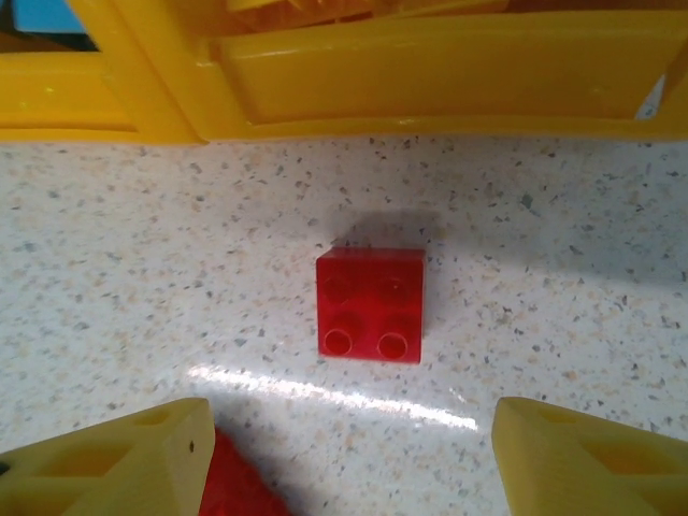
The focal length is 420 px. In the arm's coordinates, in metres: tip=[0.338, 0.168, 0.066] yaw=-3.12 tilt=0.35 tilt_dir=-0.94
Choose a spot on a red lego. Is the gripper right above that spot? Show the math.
Red lego: pixel (369, 287)
Where the gripper would land: (374, 360)
Offset right in the image ~ -0.002 m
Offset up in the image ~ 0.022 m
Image right, in the arm's axes = (cos(yaw), sin(yaw)) = (cos(-3.12), sin(-3.12)) = (-1.000, -0.022)
Image up, in the arm's axes = (-sin(yaw), cos(yaw)) = (0.022, -1.000)
Move = offset right * image right + offset up * image up = -0.002 * (-1.000, -0.022) + 0.022 * (0.022, -1.000) = (0.002, -0.022) m
Goal = tip + move = (0.338, 0.168) + (0.002, -0.022) = (0.340, 0.146) m
Distance to move = sqrt(0.002**2 + (-0.022)**2) = 0.022 m
Lined up (within 0.02 m)? 0.022 >= 0.02, so no
